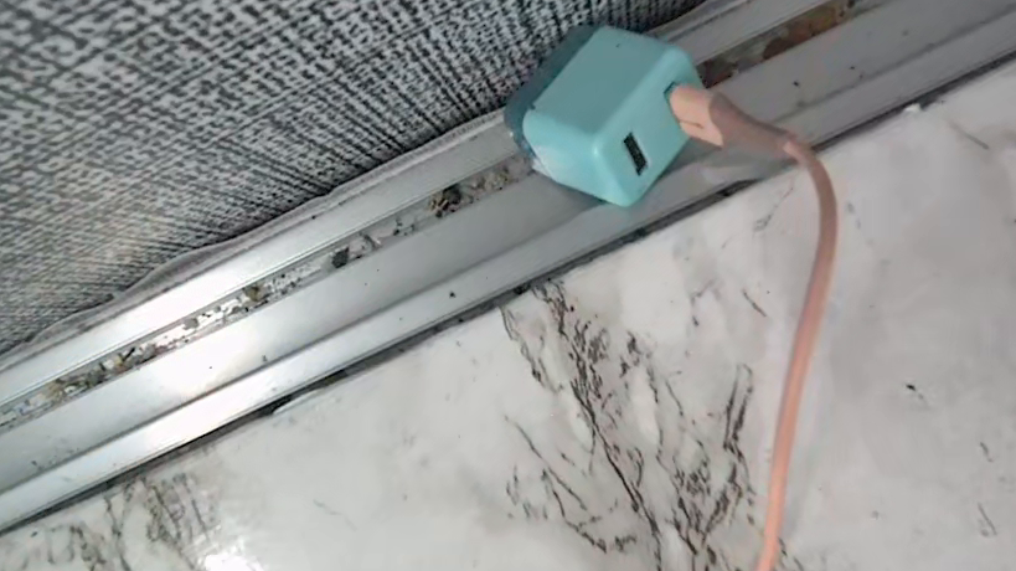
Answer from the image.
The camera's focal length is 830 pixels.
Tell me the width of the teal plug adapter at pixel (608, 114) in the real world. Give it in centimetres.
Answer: 5
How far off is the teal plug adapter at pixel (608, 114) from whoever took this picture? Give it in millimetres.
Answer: 215
